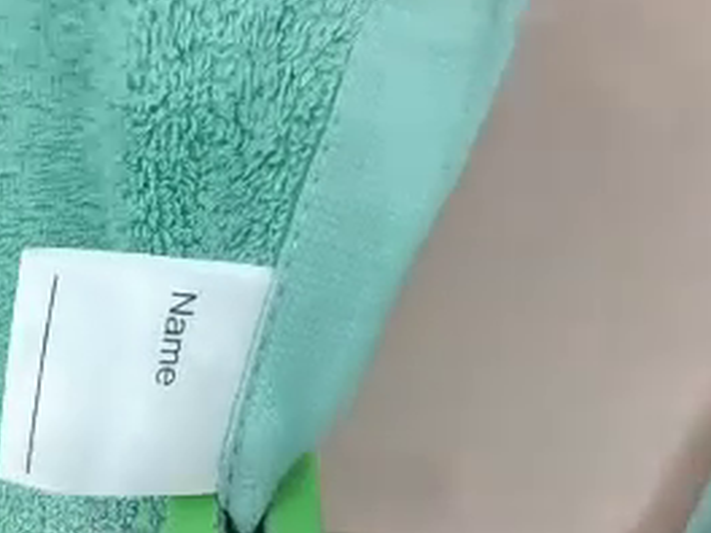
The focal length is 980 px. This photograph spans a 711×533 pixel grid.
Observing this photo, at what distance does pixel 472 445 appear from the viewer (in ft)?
0.771

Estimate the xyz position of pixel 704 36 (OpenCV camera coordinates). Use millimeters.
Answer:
(77, -49, 201)

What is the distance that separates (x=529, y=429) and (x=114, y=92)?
0.129 m

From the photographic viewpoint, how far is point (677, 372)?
0.236m

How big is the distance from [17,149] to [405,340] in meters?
0.095

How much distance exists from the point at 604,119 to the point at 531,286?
0.134ft

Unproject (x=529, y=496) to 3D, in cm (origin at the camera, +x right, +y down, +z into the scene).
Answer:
(4.5, 5.9, 24.4)

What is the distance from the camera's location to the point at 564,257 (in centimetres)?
21.7

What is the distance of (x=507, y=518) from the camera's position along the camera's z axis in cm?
24.6

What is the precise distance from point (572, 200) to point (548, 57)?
1.29 inches

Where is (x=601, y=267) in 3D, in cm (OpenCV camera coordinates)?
(5.7, 0.1, 22.0)

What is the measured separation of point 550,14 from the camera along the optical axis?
194 millimetres

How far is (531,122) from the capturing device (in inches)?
7.99

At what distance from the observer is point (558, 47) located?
0.197 m

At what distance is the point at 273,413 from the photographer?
0.465 ft

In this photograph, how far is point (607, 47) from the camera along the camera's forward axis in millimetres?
199
